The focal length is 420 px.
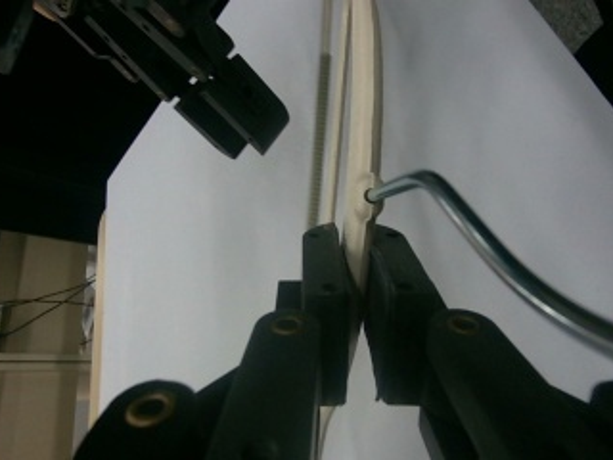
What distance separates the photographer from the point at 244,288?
0.967 ft

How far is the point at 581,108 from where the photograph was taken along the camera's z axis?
156mm

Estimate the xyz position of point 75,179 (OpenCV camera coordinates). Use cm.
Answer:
(-68.5, -15.1, 124.6)

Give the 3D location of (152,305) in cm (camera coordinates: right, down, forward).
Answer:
(-14.7, 7.2, 40.0)

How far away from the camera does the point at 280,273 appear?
0.879 feet

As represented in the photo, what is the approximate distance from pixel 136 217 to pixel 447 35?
0.384m

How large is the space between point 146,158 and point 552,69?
1.446 ft

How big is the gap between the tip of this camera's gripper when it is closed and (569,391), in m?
0.089

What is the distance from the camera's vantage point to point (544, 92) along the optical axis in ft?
0.551

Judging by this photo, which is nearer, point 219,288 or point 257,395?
point 257,395

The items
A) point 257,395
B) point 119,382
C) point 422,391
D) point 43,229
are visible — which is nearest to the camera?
point 257,395

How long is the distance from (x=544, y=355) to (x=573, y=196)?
2.34 inches

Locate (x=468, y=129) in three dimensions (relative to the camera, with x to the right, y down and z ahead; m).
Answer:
(0.075, -0.047, 0.191)

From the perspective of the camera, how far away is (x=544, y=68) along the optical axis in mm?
170

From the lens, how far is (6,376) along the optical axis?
134.7cm

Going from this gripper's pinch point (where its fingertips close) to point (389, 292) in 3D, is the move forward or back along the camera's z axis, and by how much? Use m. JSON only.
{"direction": "back", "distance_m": 0.034}

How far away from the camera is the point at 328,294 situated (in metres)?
0.080

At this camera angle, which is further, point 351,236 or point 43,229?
point 43,229

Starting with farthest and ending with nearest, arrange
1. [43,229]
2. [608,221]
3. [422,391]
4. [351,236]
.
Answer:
[43,229] → [608,221] → [351,236] → [422,391]

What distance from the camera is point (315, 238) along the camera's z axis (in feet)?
0.368

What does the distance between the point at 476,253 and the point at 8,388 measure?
163.0 centimetres

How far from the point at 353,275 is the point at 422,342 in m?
0.025

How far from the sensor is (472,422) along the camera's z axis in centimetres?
5.5

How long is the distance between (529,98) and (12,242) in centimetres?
173.9

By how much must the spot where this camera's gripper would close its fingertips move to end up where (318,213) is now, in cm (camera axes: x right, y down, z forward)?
(-0.5, -1.8, 14.1)

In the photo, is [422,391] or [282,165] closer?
[422,391]

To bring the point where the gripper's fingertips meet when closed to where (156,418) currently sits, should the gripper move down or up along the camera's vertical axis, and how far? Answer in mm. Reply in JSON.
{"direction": "down", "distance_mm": 18}
